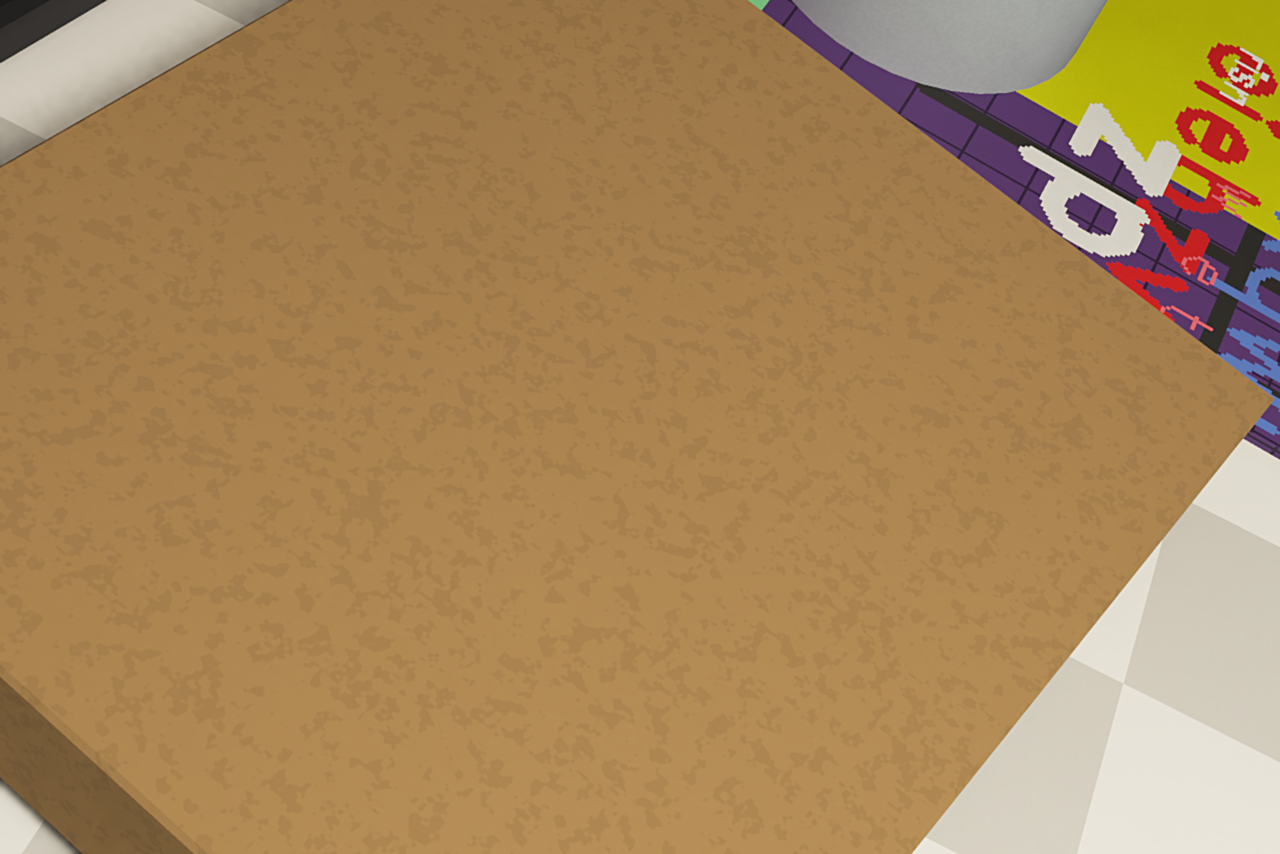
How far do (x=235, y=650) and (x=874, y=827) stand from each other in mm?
85

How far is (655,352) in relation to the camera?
1.072 ft

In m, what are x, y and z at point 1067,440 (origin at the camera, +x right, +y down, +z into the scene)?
(0.066, 0.002, 0.341)

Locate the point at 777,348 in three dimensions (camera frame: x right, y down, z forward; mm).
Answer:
(21, -12, 334)

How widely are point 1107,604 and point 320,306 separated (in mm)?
122

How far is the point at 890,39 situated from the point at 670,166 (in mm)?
82

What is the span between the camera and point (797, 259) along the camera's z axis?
0.347m

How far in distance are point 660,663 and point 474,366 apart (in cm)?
5.2

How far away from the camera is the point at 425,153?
338 mm

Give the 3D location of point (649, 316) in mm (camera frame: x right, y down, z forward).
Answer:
(1, -16, 331)

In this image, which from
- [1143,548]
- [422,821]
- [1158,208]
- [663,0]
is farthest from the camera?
[1158,208]

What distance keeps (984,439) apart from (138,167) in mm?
131

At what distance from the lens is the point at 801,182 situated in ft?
1.176

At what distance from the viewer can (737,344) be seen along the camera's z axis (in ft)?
1.091

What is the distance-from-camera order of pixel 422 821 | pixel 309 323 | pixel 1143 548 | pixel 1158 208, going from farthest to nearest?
pixel 1158 208 > pixel 1143 548 > pixel 309 323 > pixel 422 821

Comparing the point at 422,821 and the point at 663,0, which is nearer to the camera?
the point at 422,821

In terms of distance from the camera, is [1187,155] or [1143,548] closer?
[1143,548]

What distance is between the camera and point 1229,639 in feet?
1.186

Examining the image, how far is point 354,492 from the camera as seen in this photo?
11.63 inches

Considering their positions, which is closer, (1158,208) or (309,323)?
(309,323)

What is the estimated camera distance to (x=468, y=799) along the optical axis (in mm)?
273

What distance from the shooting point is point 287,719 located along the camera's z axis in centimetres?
27.2

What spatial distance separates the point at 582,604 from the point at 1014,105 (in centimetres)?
17.5
